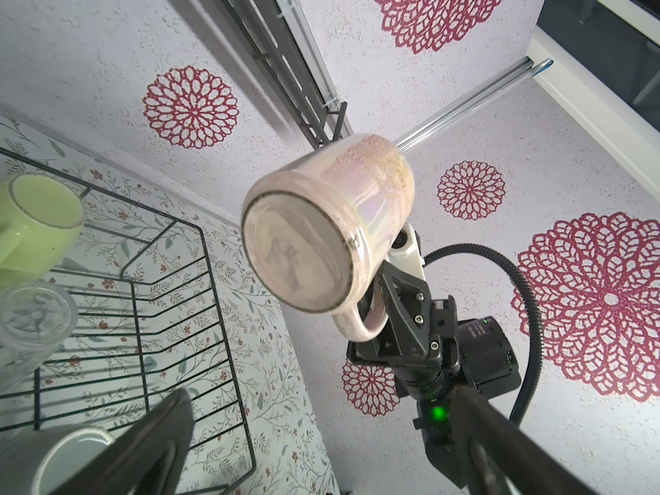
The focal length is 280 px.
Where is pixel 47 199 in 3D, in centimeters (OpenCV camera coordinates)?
(-24.7, -4.0, 24.0)

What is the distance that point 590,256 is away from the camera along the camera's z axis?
2.131 feet

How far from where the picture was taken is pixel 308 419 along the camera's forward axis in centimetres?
67.7

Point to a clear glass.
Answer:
(17,326)

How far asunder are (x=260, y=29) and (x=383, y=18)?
0.262 meters

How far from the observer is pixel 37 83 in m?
0.388

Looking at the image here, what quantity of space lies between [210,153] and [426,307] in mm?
581

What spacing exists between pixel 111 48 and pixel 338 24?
35.7 cm

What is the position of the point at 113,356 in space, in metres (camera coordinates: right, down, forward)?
(-0.275, 0.129, 0.351)

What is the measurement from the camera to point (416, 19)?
0.537m

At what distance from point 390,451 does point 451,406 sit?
76.7cm

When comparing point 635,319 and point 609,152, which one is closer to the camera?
point 635,319

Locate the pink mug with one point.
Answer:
(321,227)

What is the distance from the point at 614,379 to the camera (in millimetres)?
596

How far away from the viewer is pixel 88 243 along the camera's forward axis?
1.278 ft

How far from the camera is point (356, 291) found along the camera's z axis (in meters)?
0.128

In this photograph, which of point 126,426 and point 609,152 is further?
point 609,152

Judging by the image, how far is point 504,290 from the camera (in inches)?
27.43

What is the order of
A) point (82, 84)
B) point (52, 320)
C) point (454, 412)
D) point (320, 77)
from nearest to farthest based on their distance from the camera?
point (454, 412)
point (52, 320)
point (82, 84)
point (320, 77)

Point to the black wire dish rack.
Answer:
[208, 272]
